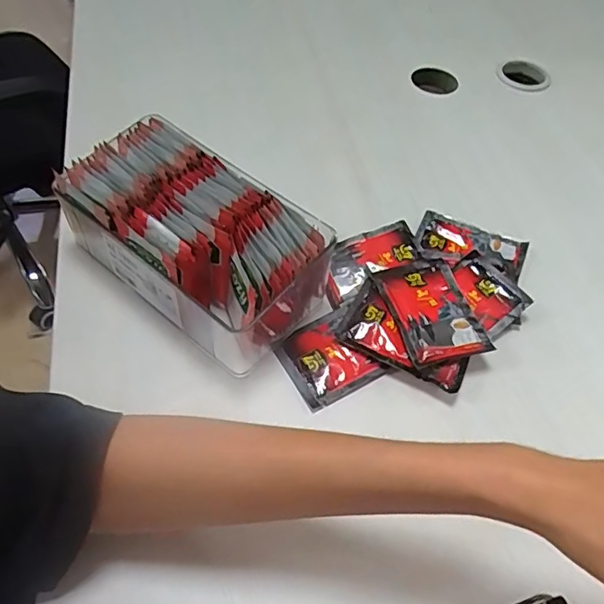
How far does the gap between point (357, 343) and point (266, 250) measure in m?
0.104

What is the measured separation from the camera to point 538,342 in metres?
0.455

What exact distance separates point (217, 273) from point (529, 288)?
10.98 inches

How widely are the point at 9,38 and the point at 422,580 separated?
1222mm

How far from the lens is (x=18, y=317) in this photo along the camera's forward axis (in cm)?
122.2

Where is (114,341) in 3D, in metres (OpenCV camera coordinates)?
(-0.162, 0.034, 0.462)

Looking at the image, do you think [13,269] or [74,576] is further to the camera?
[13,269]

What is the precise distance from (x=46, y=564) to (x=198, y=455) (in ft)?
0.359

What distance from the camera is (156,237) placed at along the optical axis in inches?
15.11

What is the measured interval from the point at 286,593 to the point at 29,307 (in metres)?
1.106

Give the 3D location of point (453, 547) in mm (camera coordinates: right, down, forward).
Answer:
(95, 154, 336)

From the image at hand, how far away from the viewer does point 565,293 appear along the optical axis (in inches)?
19.49

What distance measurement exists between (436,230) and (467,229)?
0.100ft

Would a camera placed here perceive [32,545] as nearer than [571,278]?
Yes

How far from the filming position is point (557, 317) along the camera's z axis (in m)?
0.475

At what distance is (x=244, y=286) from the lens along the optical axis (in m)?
0.377

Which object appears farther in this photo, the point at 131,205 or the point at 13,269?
the point at 13,269

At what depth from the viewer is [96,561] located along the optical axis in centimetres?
31.9

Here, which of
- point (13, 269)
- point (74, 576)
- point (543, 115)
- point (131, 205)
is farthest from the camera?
point (13, 269)

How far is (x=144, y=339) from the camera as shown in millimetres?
450

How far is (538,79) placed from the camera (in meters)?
0.683

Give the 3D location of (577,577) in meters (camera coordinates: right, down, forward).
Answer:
(0.167, 0.167, 0.324)

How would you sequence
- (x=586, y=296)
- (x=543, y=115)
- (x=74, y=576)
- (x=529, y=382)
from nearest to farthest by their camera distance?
(x=74, y=576)
(x=529, y=382)
(x=586, y=296)
(x=543, y=115)
